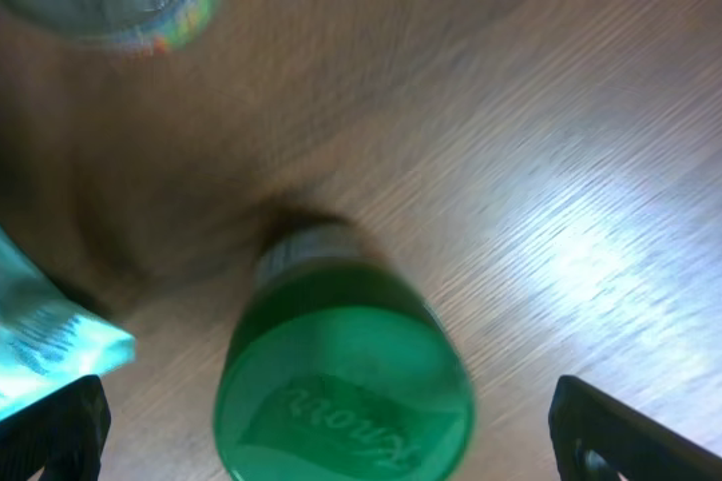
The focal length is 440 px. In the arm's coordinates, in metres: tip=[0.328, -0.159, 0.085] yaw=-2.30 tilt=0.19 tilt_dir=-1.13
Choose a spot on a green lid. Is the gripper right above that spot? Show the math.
Green lid: at (345, 408)
Where the gripper would land: (328, 377)
Offset right in the image: about 0.005 m
Offset up in the image: about -0.008 m
Image right, in the arm's axes = (cos(yaw), sin(yaw)) = (cos(-2.30), sin(-2.30)) = (-0.666, -0.746)
Image up, in the arm's axes = (-sin(yaw), cos(yaw)) = (0.746, -0.666)
Move = offset right * image right + offset up * image up = 0.005 * (-0.666, -0.746) + (-0.008) * (0.746, -0.666) = (-0.009, 0.002) m
Goal = tip + move = (0.328, -0.159) + (-0.009, 0.002) = (0.319, -0.157) m
Length of the move = sqrt((-0.009)^2 + 0.002^2) = 0.009 m
Lined up (within 0.02 m)? 0.009 < 0.02, so yes
